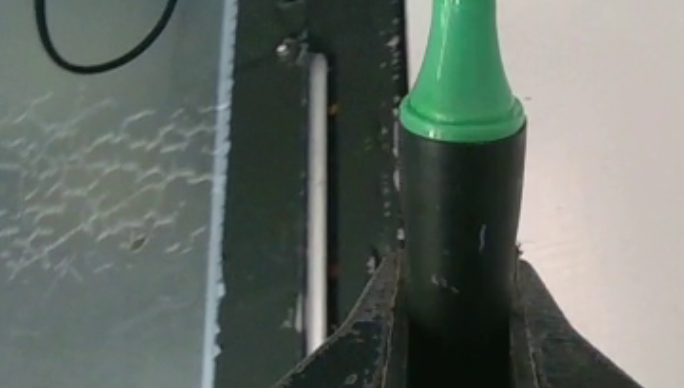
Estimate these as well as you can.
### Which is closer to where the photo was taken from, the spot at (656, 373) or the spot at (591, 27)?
the spot at (656, 373)

